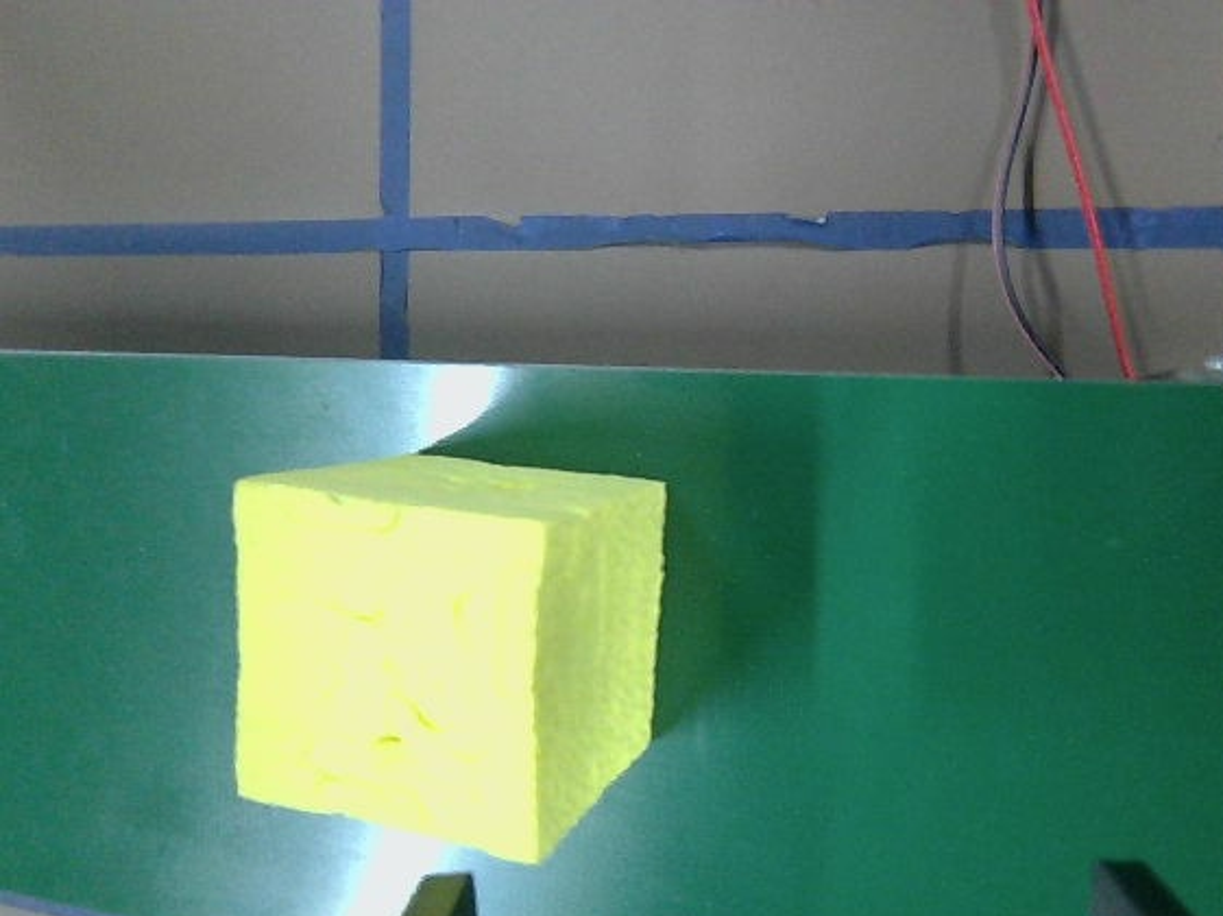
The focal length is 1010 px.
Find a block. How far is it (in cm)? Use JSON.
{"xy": [447, 616], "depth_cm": 17.0}
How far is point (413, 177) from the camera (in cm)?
30.1
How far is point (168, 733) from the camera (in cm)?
25.6
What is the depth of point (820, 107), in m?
0.267
